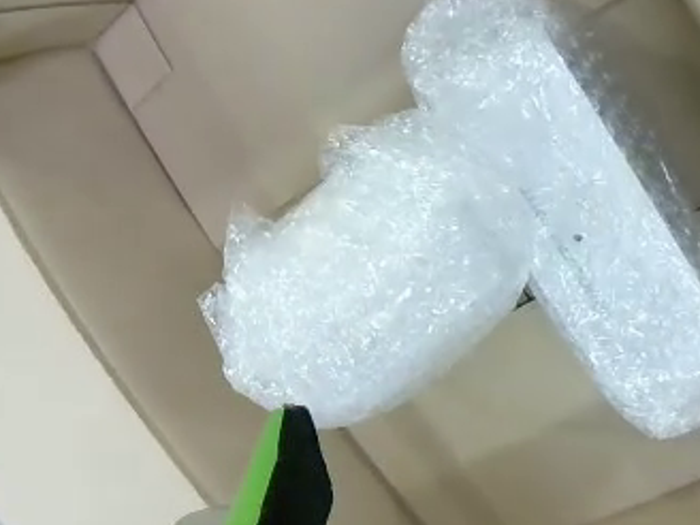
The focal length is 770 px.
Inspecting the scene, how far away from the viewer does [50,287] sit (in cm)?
29.8

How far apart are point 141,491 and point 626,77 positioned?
263 mm

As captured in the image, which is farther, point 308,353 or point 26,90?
point 26,90

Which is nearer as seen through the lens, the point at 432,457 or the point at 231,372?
the point at 231,372

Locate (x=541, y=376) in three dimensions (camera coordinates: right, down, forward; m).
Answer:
(0.086, 0.053, 0.345)

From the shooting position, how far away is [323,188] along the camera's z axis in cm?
19.7

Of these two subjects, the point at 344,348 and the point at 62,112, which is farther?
the point at 62,112

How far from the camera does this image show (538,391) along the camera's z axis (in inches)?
13.71

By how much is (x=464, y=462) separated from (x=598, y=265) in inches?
6.83

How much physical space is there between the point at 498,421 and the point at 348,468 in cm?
8.1

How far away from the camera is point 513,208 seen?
0.241 metres

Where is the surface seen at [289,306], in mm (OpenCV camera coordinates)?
(-15, 11, 194)

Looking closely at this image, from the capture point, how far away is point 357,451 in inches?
15.62

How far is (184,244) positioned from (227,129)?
5.9 cm

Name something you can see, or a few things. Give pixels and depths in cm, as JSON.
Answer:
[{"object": "open cardboard box", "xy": [77, 50], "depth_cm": 36.4}]

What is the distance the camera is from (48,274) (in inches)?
11.75

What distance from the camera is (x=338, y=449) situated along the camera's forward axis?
387 mm

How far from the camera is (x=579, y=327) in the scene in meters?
0.248
